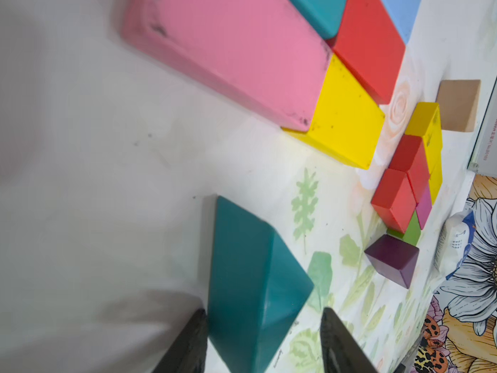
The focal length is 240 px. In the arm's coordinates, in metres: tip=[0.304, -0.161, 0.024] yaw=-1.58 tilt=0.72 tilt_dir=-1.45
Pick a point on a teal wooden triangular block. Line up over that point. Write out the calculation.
Teal wooden triangular block: pixel (253, 288)
Going straight down, the gripper lands at: (241, 297)
Offset right in the image ~ -0.010 m (measured in the arm's xy plane; from this camera angle, the point appears right of the landing spot)
Offset up in the image ~ 0.026 m
Image right, in the arm's axes = (cos(yaw), sin(yaw)) = (cos(-1.58), sin(-1.58)) = (-0.009, -1.000)
Image up, in the arm's axes = (-sin(yaw), cos(yaw)) = (1.000, -0.009)
Move = offset right * image right + offset up * image up = -0.010 * (-0.009, -1.000) + 0.026 * (1.000, -0.009) = (0.026, 0.010) m
New position = tip + move = (0.304, -0.161) + (0.026, 0.010) = (0.330, -0.151) m
Length of the move = sqrt(0.026**2 + 0.010**2) = 0.028 m
Lined up already (within 0.02 m)? 0.028 >= 0.02, so no
